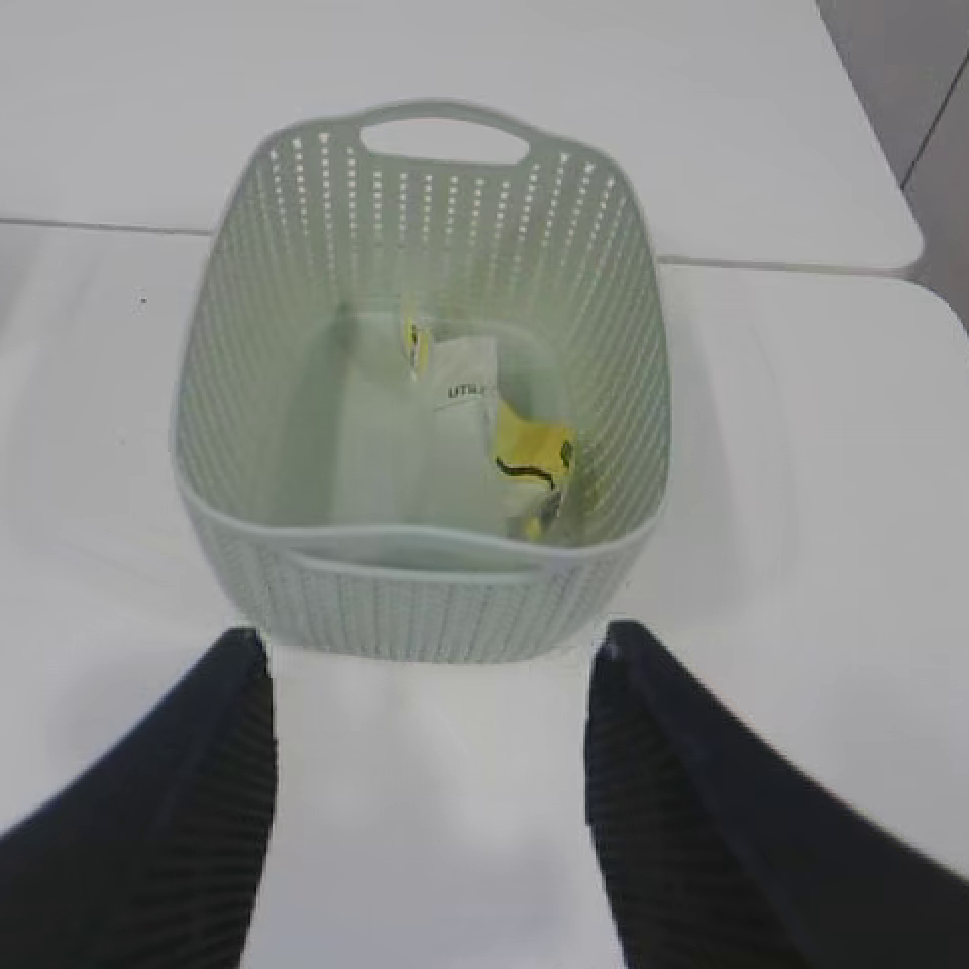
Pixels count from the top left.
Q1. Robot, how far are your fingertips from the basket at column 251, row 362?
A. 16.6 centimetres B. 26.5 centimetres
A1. B

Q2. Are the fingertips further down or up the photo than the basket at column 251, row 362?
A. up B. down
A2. B

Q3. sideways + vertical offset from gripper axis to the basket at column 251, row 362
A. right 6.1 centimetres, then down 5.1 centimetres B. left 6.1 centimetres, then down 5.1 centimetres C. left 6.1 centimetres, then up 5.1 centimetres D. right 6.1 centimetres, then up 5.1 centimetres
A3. B

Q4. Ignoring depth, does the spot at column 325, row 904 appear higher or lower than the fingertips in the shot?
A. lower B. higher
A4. A

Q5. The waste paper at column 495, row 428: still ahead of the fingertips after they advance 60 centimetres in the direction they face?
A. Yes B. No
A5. B

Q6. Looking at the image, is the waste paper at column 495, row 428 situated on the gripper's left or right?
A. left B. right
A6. B

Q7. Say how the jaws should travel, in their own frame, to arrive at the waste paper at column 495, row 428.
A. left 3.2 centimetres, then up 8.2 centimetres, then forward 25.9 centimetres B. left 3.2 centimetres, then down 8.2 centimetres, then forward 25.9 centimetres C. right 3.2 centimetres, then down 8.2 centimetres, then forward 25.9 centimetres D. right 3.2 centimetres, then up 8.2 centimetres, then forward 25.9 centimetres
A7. C

